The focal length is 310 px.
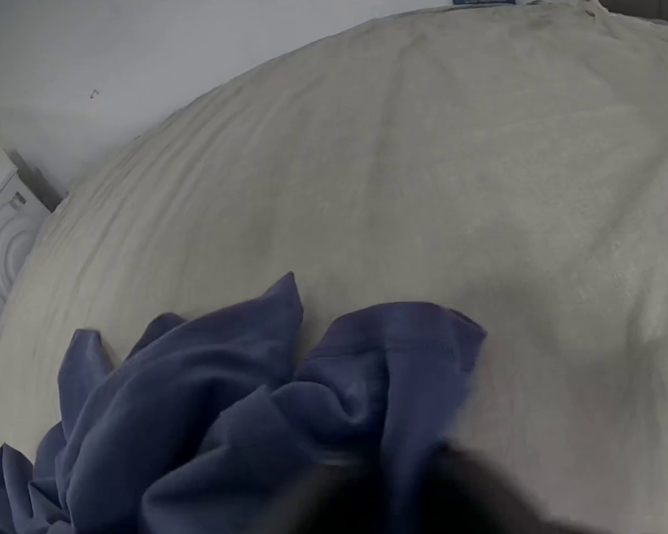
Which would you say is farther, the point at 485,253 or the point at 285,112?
the point at 285,112

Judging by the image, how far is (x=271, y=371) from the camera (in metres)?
0.134

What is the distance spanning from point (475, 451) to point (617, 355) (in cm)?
7.6

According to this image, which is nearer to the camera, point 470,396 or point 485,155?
point 470,396

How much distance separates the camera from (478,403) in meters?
0.108

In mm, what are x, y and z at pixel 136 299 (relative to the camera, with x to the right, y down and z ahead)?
(-179, 23, 248)

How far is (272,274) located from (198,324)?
0.196 ft

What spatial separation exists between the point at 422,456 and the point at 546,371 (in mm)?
68

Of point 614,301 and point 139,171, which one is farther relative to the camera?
point 139,171

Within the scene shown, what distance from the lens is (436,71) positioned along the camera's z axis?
29.2 cm

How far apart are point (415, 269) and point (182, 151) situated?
1.452 feet

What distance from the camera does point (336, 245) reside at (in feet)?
0.611

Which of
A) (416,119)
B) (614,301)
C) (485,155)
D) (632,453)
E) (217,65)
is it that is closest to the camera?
(632,453)

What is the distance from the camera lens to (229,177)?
0.299 meters

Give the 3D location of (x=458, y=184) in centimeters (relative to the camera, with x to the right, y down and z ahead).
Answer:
(7.4, -5.2, 17.8)

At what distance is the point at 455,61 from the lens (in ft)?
0.970

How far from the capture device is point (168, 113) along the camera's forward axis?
94.1 cm

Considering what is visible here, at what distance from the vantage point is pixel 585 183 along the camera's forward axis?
0.140 m

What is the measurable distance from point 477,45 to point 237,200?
35.2 centimetres

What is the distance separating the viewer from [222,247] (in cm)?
23.2

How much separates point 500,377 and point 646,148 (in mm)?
201

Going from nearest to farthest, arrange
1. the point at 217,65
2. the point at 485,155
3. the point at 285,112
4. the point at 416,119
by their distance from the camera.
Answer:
the point at 485,155
the point at 416,119
the point at 285,112
the point at 217,65

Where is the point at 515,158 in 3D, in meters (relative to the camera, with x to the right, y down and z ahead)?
(0.113, -0.074, 0.172)
